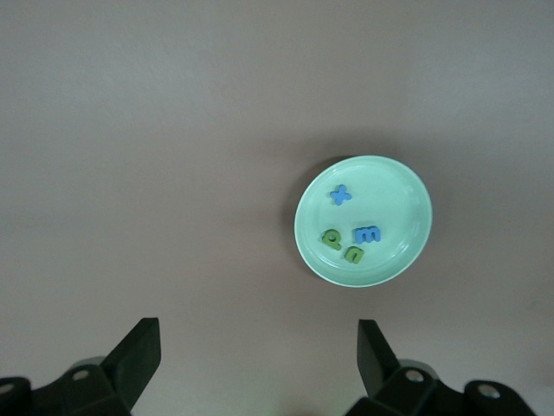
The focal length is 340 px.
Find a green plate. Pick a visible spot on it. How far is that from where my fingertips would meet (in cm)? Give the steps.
Where the fingertips would meet: at (258, 338), depth ≈ 16.4 cm
Green plate: at (364, 218), depth ≈ 50.3 cm
Ahead = object depth - fingertip depth = 50.3 - 16.4 = 33.9 cm
Right of the fingertips ≈ 13.8 cm
Down from the fingertips ≈ -5.2 cm
Straight-line distance = √(ahead² + right² + down²) = √(33.9² + 13.8² + (-5.2)²) = 37.0 cm
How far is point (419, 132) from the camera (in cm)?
47.6
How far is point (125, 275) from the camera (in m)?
0.513
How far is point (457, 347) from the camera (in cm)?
59.2
